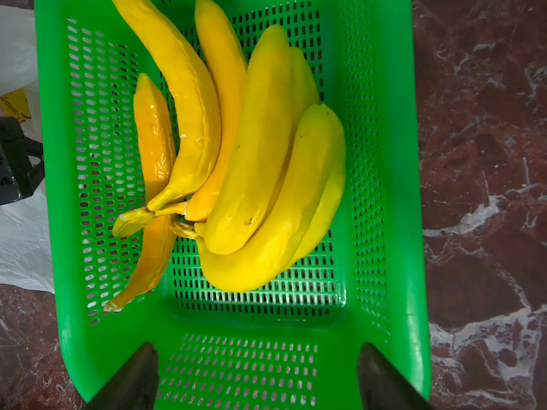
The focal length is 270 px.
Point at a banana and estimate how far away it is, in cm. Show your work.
Location: (237, 272)
Endpoints: (213, 285), (339, 136)
Span in pixels = √((339 - 213)² + (285 - 136)²) = 195 px
True span ≈ 13.4 cm
Depth = focal length × true span / span in pixels = 270 × 13.4 / 195 = 18.6 cm
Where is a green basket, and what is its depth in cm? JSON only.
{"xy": [259, 352], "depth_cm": 24.6}
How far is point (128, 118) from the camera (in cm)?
27.5
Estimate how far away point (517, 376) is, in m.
0.221
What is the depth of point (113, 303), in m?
0.213
